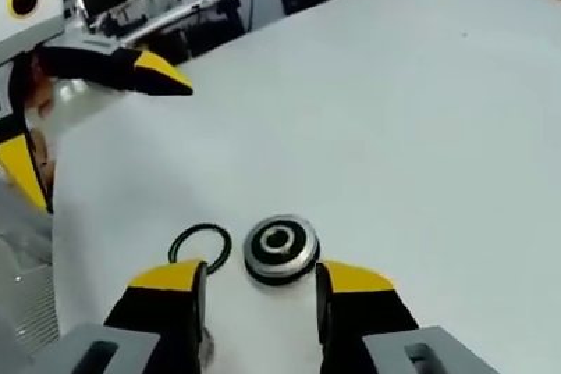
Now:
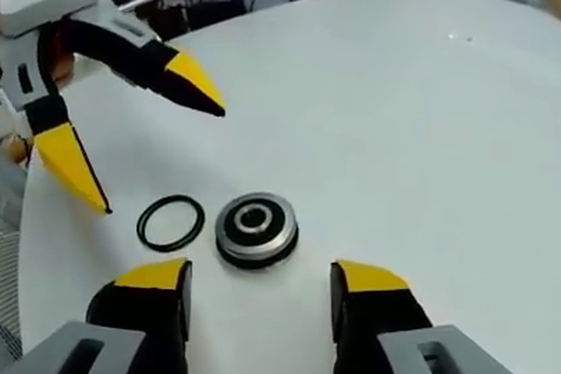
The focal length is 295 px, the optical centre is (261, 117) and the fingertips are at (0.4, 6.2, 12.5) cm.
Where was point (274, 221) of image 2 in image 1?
[297, 240]
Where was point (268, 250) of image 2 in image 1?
[292, 267]
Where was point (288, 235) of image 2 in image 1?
[311, 252]
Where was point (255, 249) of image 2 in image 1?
[280, 267]
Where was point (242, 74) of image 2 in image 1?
[245, 92]
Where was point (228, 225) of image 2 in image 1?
[255, 247]
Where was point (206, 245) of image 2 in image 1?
[235, 266]
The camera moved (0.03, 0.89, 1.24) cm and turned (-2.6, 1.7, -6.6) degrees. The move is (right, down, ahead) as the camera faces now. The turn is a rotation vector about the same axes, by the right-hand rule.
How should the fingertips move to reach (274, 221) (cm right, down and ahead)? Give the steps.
In image 1: (297, 240)
Lens distortion: small
Without the rotation = (297, 240) rotated by (2.6, -1.7, 6.6) degrees = (274, 227)
Shift in y = 227 - 221 = 6 px, too small to triangulate
Depth by eye ≈ 14.2 cm
Right of the camera ≈ 0.7 cm
Down from the camera ≈ 5.2 cm
From the fingertips = (right, down, depth) - fingertips = (0.7, 5.2, 14.2) - (0.4, 6.2, 12.5) = (0.3, -1.0, 1.7) cm
Between the fingers? no
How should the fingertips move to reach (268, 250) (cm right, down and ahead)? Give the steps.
In image 1: (292, 267)
Lens distortion: too large to triangulate
Depth by eye ≈ 13.0 cm
Right of the camera ≈ 0.3 cm
Down from the camera ≈ 6.3 cm
From the fingertips = (right, down, depth) - fingertips = (0.3, 6.3, 13.0) - (0.4, 6.2, 12.5) = (-0.1, 0.1, 0.5) cm
Between the fingers? yes
